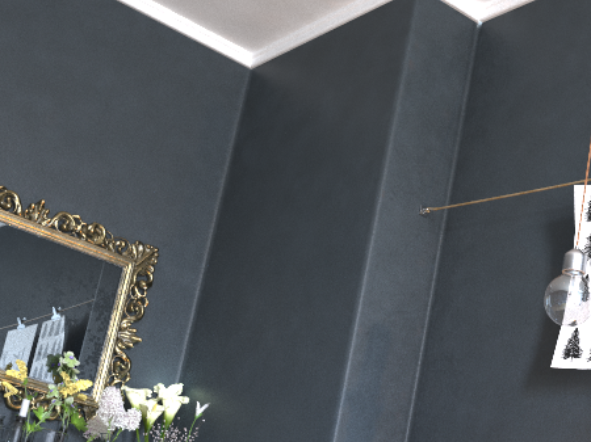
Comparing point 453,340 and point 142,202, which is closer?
point 453,340

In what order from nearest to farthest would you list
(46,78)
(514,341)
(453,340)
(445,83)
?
1. (514,341)
2. (453,340)
3. (445,83)
4. (46,78)

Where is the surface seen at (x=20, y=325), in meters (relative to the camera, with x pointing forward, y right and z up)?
(4.27, -1.00, -0.38)

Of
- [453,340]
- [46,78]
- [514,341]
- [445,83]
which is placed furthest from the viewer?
[46,78]

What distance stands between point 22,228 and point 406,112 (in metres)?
1.47

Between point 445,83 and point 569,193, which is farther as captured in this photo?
point 445,83

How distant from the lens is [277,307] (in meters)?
4.22

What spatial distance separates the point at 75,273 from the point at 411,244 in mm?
1312

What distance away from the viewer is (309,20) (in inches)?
185

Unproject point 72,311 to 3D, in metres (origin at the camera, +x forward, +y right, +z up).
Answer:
(4.40, -0.84, -0.34)

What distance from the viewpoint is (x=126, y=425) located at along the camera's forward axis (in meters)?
4.05

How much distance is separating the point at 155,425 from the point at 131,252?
2.25 ft

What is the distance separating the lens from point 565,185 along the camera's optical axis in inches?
138

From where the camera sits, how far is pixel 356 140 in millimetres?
4192

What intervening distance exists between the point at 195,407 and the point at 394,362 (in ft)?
3.16

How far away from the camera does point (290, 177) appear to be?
4481mm

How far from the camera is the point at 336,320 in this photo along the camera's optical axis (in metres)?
3.89

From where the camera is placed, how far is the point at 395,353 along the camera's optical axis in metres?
3.87

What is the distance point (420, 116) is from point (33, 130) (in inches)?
57.7

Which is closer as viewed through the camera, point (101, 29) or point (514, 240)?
point (514, 240)

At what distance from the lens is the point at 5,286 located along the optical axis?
4.26m

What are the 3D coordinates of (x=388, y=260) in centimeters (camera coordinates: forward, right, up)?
(392, 31, -13)

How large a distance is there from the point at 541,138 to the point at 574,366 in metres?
0.93
